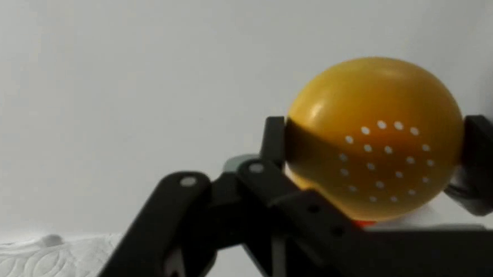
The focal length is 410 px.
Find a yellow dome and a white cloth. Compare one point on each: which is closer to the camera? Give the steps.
Yellow dome: at (375, 128), depth ≈ 15.0 cm
White cloth: at (47, 261), depth ≈ 28.3 cm
Compare the depths: 15.0 < 28.3
Answer: yellow dome
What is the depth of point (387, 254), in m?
0.078
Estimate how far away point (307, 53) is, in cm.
25.4
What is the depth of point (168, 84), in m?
0.253
